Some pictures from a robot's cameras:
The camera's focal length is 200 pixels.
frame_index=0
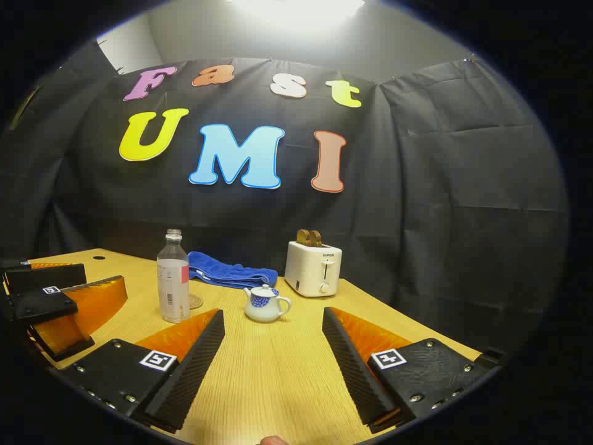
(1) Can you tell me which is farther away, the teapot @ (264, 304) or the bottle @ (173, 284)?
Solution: the teapot
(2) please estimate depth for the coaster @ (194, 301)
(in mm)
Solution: 389 millimeters
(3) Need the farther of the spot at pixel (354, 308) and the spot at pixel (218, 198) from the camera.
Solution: the spot at pixel (218, 198)
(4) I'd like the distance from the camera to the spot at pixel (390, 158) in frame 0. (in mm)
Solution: 811 millimeters
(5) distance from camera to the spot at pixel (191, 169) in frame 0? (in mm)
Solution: 652 millimeters
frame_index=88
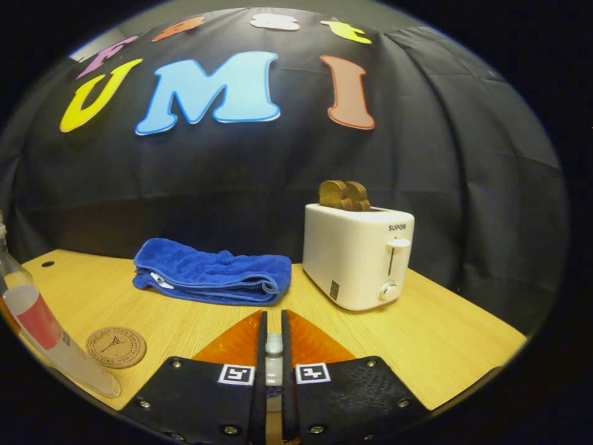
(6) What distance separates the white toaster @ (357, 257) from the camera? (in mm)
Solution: 253 millimeters
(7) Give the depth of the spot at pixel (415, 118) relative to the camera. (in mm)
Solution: 460 millimeters
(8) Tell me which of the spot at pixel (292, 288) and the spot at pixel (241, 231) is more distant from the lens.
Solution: the spot at pixel (241, 231)
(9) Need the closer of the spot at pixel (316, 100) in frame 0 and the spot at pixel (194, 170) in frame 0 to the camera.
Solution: the spot at pixel (194, 170) in frame 0
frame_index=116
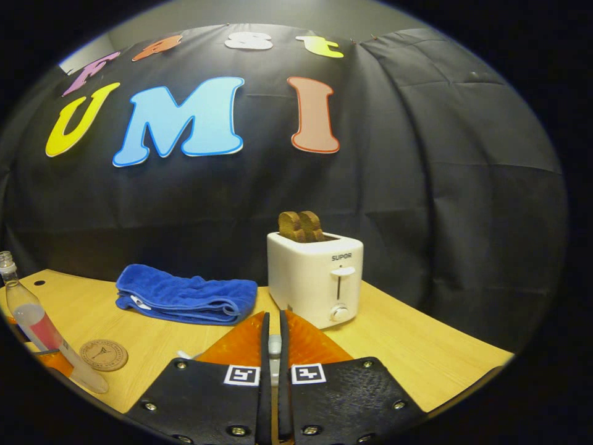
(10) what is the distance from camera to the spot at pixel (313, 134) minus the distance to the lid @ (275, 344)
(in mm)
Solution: 424 millimeters
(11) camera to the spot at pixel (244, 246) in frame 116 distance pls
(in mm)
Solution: 472 millimeters
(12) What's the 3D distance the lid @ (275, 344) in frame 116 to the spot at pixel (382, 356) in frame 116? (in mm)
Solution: 219 millimeters
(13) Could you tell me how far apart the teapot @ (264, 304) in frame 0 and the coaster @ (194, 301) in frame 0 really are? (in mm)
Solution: 179 millimeters
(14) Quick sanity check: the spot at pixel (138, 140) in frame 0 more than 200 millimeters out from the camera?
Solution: yes
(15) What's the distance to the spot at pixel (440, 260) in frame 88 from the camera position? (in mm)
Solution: 464 millimeters
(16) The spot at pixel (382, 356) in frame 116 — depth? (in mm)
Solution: 195 millimeters
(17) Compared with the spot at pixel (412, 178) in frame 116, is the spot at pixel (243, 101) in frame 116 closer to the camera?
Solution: yes
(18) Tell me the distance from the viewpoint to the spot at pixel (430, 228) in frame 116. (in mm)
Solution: 467 millimeters
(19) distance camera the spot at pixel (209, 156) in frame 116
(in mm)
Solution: 412 millimeters
